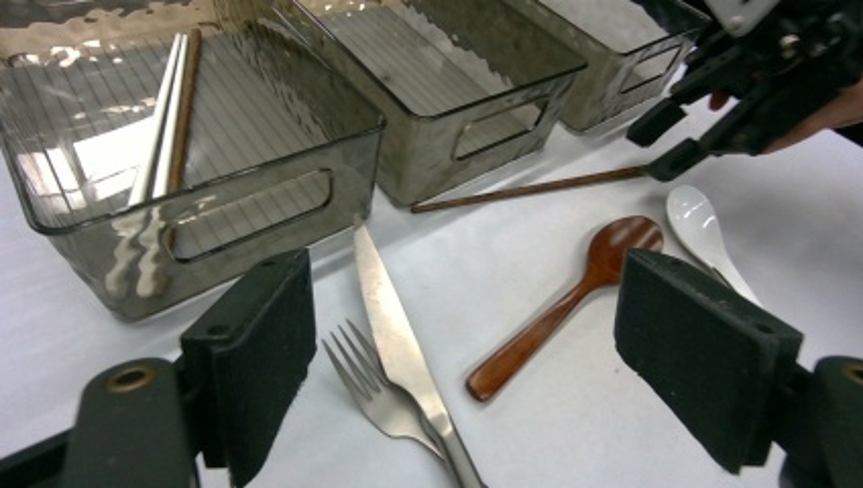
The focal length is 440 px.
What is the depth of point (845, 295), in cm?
32.6
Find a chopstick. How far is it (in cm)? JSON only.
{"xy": [623, 173], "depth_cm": 35.8}
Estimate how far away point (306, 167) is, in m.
0.21
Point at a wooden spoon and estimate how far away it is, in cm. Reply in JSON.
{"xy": [629, 232], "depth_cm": 29.5}
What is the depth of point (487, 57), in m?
0.38
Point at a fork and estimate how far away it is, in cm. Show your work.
Position in the image: (387, 405)
Endpoints: (365, 411), (399, 386)
Size in pixels = sqrt((399 - 365)**2 + (411 - 386)**2) = 42 px
Physical size ~ 2.0 cm
Depth = focal length * physical size / size in pixels = 440 * 2.0 / 42 = 21.0 cm
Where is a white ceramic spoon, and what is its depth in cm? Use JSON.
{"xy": [691, 210], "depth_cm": 32.7}
